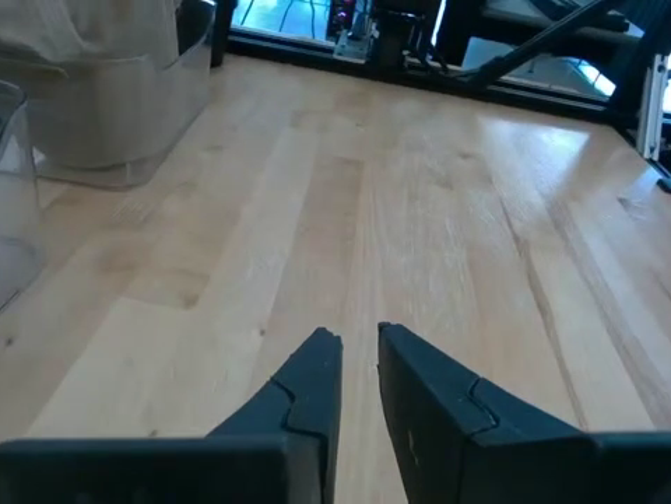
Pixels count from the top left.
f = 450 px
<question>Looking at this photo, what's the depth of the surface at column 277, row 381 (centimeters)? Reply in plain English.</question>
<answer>The surface at column 277, row 381 sits 7.4 centimeters from the camera.</answer>
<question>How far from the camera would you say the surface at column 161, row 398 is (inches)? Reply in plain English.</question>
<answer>The depth of the surface at column 161, row 398 is 9.0 inches.</answer>
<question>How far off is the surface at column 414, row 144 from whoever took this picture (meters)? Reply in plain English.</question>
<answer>The distance between the lens and the surface at column 414, row 144 is 0.540 meters.</answer>
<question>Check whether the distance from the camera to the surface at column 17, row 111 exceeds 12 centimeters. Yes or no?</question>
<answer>Yes</answer>
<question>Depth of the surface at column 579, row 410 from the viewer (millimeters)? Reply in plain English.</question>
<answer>Looking through the camera, the surface at column 579, row 410 is about 270 millimeters away.</answer>
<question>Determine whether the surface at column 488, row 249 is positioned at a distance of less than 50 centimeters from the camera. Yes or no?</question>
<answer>Yes</answer>
